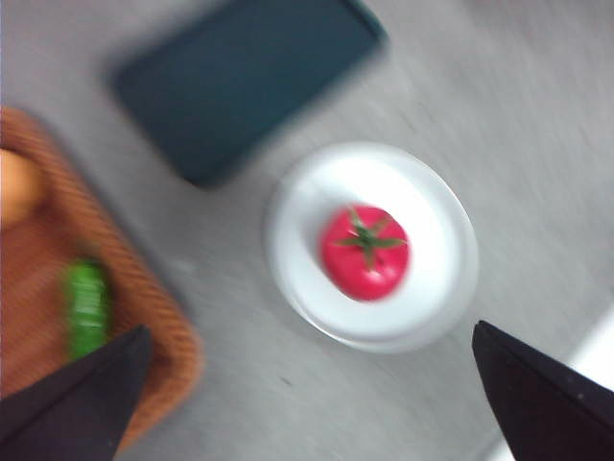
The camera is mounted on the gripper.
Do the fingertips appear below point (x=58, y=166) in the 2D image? Yep
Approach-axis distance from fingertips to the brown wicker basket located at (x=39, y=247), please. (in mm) About 258 mm
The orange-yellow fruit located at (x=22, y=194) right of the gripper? Nope
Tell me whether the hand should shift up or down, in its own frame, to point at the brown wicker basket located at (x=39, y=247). Down
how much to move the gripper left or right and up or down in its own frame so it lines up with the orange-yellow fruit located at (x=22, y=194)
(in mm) Left by 246 mm / down by 29 mm
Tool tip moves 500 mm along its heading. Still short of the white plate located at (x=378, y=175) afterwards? Nope
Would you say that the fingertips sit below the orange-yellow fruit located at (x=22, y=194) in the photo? Yep
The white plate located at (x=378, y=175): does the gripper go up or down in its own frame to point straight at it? Down
